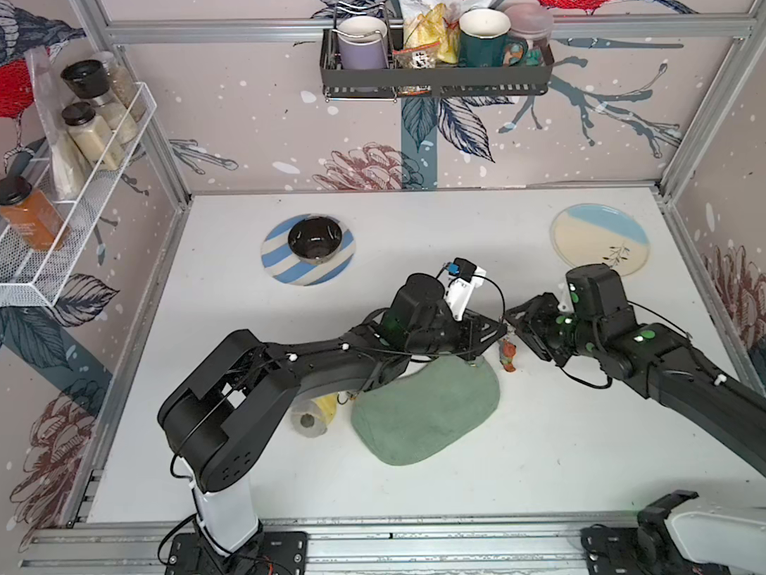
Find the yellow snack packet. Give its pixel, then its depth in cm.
(434, 26), 84.8 cm
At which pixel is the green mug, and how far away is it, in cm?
(486, 37), 81.0 cm
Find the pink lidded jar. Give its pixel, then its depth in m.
(531, 24), 0.859 m
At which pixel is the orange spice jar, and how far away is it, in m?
(20, 203), 0.659 m
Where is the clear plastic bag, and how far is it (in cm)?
(48, 75), 74.5 cm
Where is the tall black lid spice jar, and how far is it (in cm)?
(91, 81), 79.4 cm
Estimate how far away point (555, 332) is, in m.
0.731
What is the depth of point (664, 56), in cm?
105.2
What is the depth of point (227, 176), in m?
1.239
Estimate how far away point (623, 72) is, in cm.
107.0
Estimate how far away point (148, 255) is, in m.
1.149
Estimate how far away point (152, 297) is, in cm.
110.3
